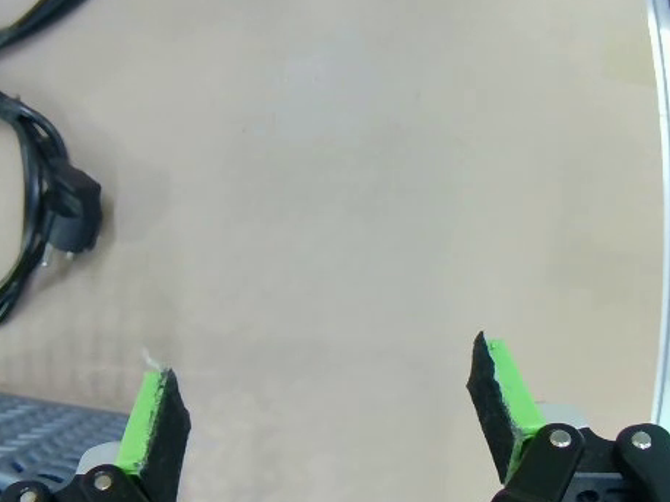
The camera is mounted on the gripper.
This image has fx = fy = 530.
**Question:** Compute the depth of pixel <587, 66> in camera coordinates.
(A) 28.3 centimetres
(B) 15.3 centimetres
**Answer:** A

**Question:** Tell me the distance between pixel <587, 66> and pixel <473, 229>.
(A) 12.6 centimetres
(B) 21.9 centimetres
**Answer:** A

**Question:** Pixel <464, 67> is how far from pixel <489, 305>?
(A) 6.9 centimetres
(B) 13.5 centimetres
**Answer:** B

**Question:** Give the depth of pixel <473, 229> relative to the camera.
(A) 28.4 centimetres
(B) 101.2 centimetres
(C) 53.6 centimetres
**Answer:** A

**Question:** Would pixel <358, 116> be more than 40 centimetres from the camera in this shot?
(A) No
(B) Yes
**Answer:** A

**Question:** What is the distance between the camera and pixel <62, 40>?
(A) 28.8 centimetres
(B) 52.7 centimetres
**Answer:** A

**Question:** 40 centimetres — is pixel <464, 67> closer than that to the camera?
(A) Yes
(B) No
**Answer:** A

